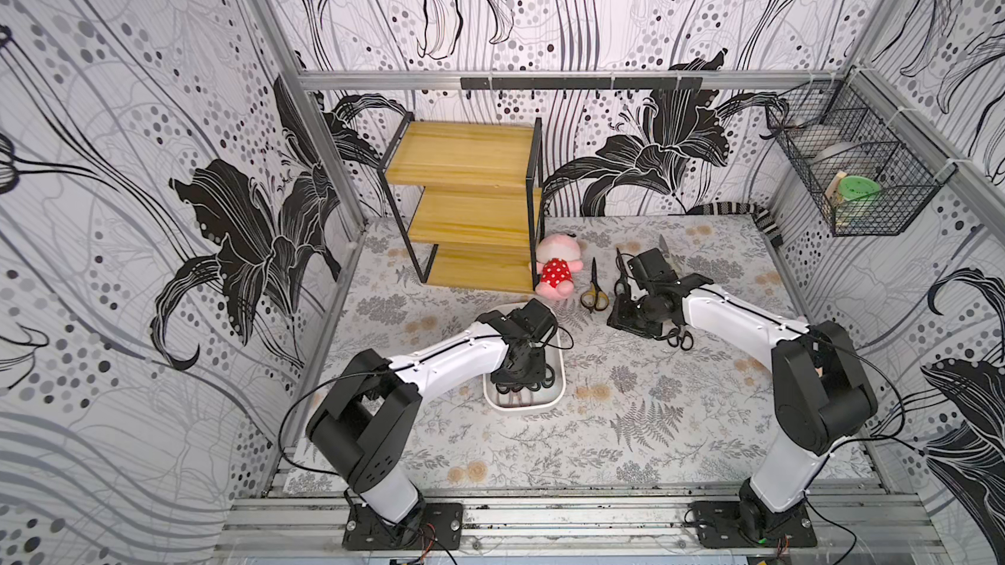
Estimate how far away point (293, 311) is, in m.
0.96
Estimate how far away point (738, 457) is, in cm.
82.6
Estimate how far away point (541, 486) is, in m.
0.81
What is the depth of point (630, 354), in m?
0.97
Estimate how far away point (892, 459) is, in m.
0.83
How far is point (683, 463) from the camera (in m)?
0.82
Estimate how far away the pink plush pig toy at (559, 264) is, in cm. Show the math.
Edges: (558, 297), (560, 232)
Physical span ≈ 16.6 cm
Span in the image = √((560 − 558)² + (297 − 232)²) = 65 px
Focal length ≈ 430 px
Distance from the camera = focal length × physical span / span in the image = 430 × 16.6 / 65 = 109.8 cm
